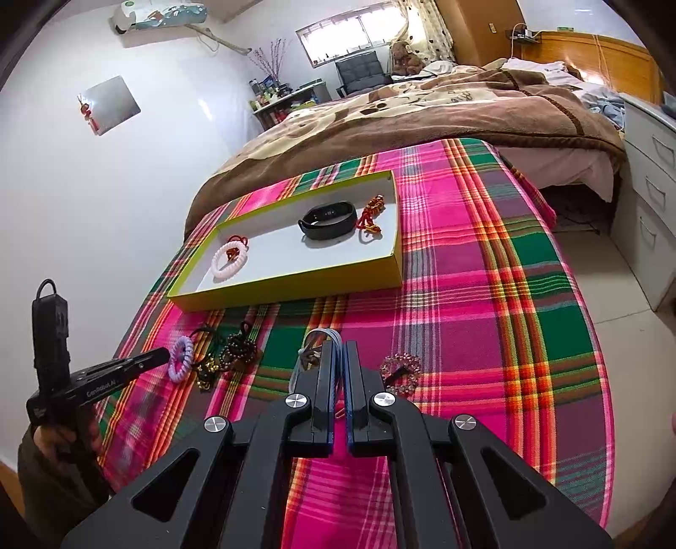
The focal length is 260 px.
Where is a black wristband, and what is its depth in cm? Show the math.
Pixel: (322, 231)
Opposite edges: (300, 228), (356, 215)
Apparent span = sqrt((356 - 300)^2 + (228 - 215)^2) = 57 px
True span ≈ 6.2 cm
Distance from the camera = focal length * true span / apparent span = 260 * 6.2 / 57 = 28.3 cm
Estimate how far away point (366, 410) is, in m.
0.076
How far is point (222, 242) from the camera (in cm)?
38.1
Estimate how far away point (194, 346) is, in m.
0.247
